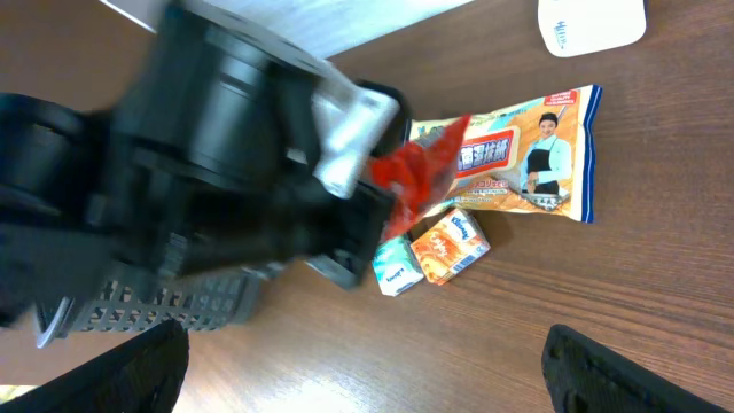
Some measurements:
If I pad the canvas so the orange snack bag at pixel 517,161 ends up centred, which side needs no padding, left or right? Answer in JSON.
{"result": "left"}
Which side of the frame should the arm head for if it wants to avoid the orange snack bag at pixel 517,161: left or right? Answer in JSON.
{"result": "left"}
